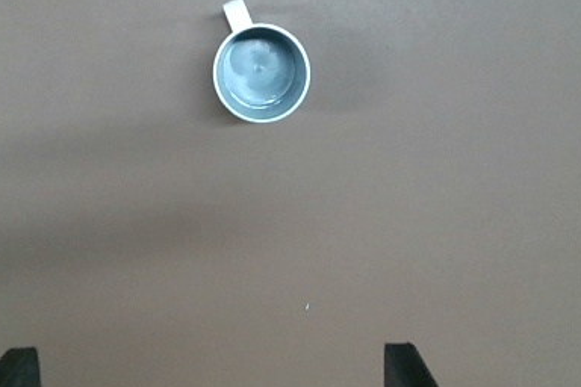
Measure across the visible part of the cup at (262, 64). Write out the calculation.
Actual span ≈ 9.1 cm
Edges: (254, 121), (269, 25)
Span in pixels = √((269 − 254)² + (121 − 25)²) = 97 px
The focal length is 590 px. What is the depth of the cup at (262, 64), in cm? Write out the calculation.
Depth = focal length × actual span / span in pixels = 590 × 9.1 / 97 = 55.4 cm
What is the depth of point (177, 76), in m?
0.59
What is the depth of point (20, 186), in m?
0.60
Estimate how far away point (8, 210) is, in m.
0.61
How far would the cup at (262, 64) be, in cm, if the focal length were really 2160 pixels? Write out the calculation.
Depth = focal length × actual span / span in pixels = 2160 × 9.1 / 97 = 202.6 cm
